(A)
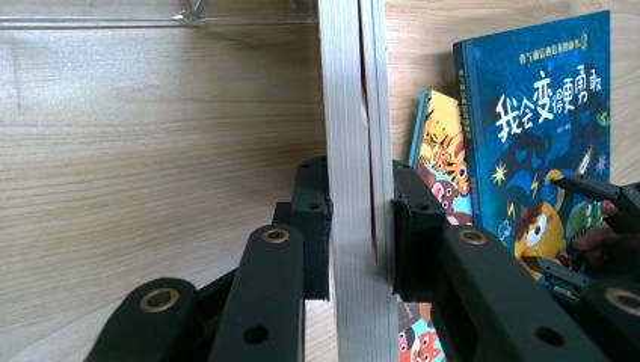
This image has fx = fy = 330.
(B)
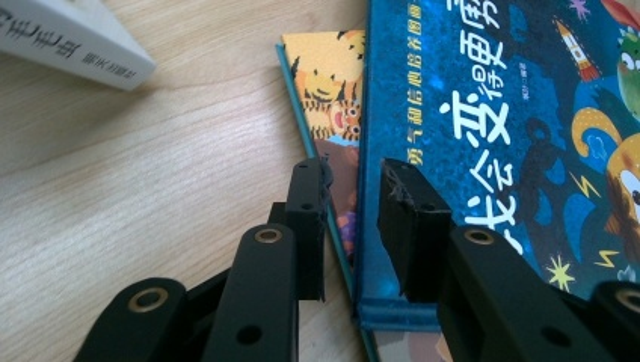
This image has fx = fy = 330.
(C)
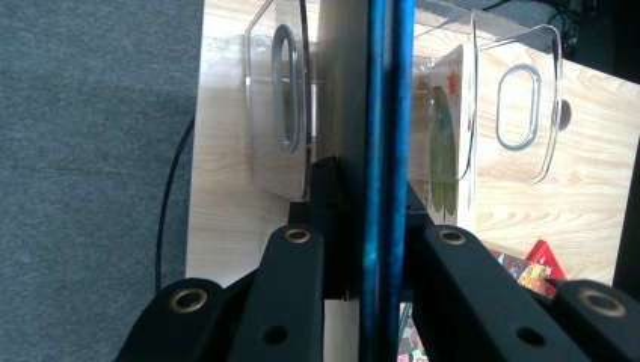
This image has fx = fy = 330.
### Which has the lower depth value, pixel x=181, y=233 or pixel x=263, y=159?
Pretty sure it's pixel x=263, y=159.

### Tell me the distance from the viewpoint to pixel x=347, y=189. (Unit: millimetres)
Estimated at 91 mm.

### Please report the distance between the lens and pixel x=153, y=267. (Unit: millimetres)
Roughly 896 mm.

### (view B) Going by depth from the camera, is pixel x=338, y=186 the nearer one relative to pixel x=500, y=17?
yes

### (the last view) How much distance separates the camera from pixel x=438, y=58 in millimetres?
398 mm.

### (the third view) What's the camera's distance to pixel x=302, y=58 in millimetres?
The camera is 205 mm from pixel x=302, y=58.

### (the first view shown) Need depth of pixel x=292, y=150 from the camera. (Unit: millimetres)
The depth is 191 mm.

